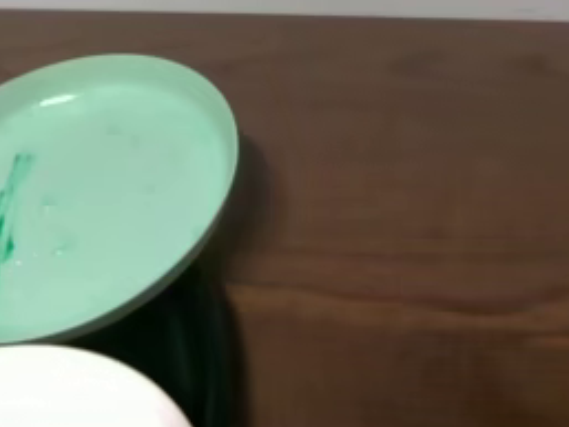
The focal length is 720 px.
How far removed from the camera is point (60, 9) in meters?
0.618

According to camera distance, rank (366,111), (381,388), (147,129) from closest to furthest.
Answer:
(381,388)
(147,129)
(366,111)

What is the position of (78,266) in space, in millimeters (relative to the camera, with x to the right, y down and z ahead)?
(-96, 24, 334)

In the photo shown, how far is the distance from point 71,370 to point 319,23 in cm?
39.6

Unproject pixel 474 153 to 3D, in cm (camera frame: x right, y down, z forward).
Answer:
(11.3, -3.6, 43.0)

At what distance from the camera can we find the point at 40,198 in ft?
1.198

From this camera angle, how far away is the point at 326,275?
35.1cm

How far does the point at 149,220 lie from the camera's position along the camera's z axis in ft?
1.136

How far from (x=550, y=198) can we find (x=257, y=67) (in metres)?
0.231

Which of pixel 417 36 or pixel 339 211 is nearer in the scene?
pixel 339 211

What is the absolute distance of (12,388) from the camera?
27.3cm

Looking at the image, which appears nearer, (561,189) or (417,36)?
(561,189)

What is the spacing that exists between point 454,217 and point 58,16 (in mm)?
406

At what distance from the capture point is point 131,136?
1.261 feet

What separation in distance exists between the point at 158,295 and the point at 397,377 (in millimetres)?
110

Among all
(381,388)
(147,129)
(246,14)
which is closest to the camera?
(381,388)

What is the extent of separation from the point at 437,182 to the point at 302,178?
7.6 centimetres

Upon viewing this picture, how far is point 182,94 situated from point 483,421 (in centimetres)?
21.9

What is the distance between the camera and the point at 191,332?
1.026 ft

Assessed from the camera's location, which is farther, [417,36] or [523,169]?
[417,36]

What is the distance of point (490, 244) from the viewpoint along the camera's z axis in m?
0.367

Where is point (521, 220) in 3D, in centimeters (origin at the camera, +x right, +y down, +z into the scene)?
(12.3, 0.3, 38.2)

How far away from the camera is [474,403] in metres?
0.293
